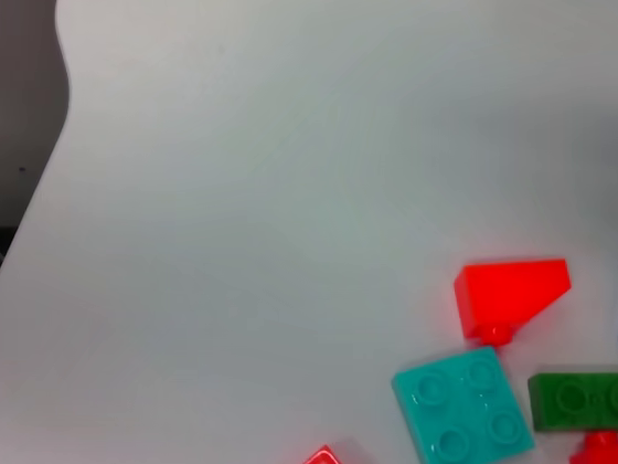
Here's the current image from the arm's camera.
The picture puts point (245, 282) at a depth of 21.0 cm.
A string stretched from point (530, 365) to point (583, 452) would measure 2.8 cm.
The range from the camera to point (107, 282) is 21.0 cm.
The distance between the camera and point (530, 365) comes out to 20.0 cm.
Measured from the camera, point (50, 425) is 19.1 cm away.
The distance between the lens and point (21, 428) is 19.1 cm.
The picture puts point (405, 274) at a depth of 21.2 cm.
From where the picture was taken, point (583, 452) is about 18.4 cm away.
